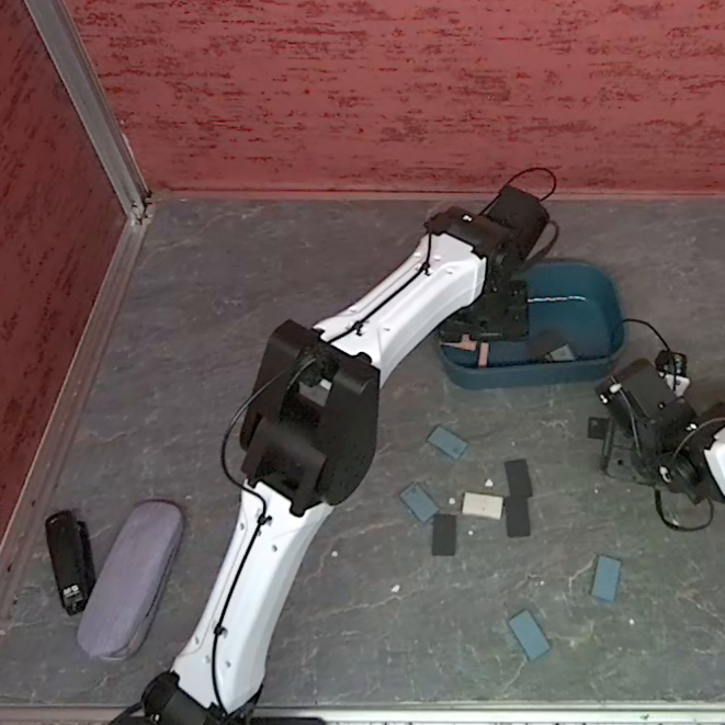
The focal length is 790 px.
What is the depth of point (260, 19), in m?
1.02
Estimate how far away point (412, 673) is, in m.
0.81
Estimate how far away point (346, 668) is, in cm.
81.2
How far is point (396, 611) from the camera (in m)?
0.85
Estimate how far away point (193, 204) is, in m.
1.23
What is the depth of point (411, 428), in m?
0.99
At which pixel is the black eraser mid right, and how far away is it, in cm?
(554, 344), 101.8 cm
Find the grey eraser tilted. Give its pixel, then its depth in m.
(643, 540), 0.896 m
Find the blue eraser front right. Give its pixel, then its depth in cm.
(607, 576), 86.7 cm
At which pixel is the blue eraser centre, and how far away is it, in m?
(417, 498), 0.917 m
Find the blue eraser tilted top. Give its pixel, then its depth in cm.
(450, 443), 96.2 cm
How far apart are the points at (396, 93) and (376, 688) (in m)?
0.74
